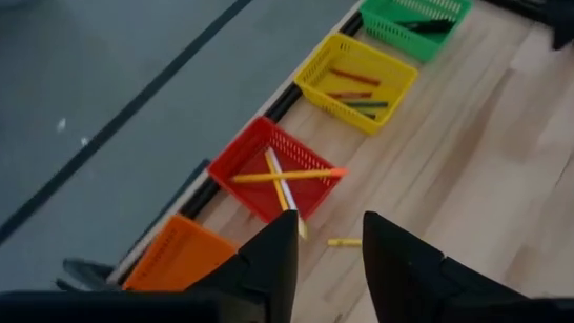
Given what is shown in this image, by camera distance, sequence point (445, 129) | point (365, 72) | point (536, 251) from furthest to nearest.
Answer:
point (365, 72), point (445, 129), point (536, 251)

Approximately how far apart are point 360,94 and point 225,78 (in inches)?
48.22

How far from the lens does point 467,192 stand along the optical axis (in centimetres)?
46.4

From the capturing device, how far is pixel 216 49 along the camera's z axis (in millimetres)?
1741

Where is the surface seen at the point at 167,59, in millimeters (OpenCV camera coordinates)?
(-596, -510, 1748)

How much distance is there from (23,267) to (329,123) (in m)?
1.49

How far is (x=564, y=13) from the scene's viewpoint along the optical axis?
35.1 centimetres

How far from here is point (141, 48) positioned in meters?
1.80

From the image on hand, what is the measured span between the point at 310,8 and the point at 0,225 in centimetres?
173.6

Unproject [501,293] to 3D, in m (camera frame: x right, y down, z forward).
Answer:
(0.038, 0.023, 0.058)

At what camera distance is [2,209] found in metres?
1.51

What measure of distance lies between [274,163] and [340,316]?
0.729ft

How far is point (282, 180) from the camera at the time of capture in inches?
18.25

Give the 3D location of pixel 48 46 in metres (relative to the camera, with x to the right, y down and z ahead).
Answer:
(-1.263, -0.608, 1.877)

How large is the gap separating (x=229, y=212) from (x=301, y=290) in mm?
150

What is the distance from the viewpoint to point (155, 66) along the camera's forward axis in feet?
5.70

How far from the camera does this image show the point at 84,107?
5.515ft

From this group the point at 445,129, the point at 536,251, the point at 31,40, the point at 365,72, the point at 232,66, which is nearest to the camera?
the point at 536,251

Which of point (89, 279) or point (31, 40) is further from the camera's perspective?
point (31, 40)

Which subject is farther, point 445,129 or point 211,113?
point 211,113

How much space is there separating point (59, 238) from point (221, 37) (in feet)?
3.85

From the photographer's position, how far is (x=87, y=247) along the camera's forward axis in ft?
4.55

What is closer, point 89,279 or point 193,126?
point 89,279
